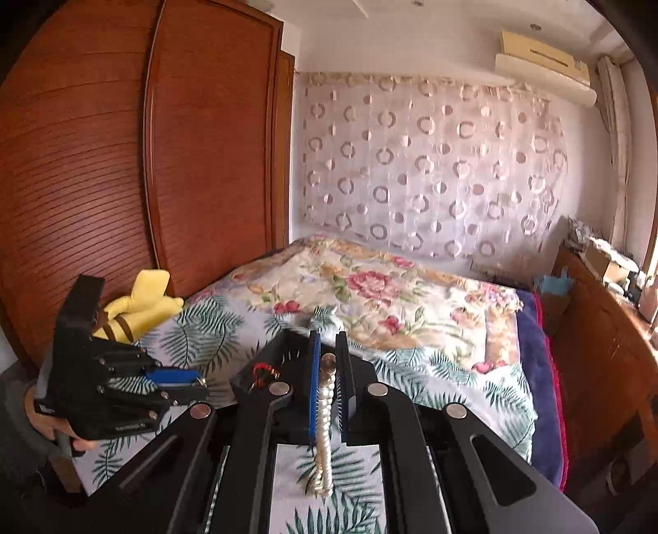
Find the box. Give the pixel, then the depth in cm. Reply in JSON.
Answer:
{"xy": [263, 376], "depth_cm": 33.7}

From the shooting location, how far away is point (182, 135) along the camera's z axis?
75.9cm

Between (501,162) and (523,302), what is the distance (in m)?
1.090

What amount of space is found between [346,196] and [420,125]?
89.9 cm

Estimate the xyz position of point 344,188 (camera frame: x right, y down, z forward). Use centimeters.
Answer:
(14.4, -77.5, 211.4)

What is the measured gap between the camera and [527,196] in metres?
1.394

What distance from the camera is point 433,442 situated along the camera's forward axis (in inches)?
2.47

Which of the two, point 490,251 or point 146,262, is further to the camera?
point 490,251

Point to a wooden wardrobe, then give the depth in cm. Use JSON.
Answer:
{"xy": [123, 164], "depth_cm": 60.9}

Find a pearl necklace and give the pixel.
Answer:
[323, 427]

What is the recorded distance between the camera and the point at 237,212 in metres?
1.184

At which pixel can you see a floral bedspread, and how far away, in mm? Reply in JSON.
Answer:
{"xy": [395, 288], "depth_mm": 1175}

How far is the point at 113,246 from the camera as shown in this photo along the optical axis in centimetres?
66.8

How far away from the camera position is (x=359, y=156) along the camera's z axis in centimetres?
193.3

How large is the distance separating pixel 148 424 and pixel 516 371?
0.977 m

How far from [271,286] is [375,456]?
0.877 meters

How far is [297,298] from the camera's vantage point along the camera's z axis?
103.0cm

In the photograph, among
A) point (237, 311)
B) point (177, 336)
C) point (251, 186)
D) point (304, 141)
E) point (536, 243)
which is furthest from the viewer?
point (304, 141)

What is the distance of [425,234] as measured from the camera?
1.955 metres

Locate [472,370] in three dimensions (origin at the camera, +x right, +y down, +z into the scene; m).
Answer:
(0.468, 0.303, 0.684)
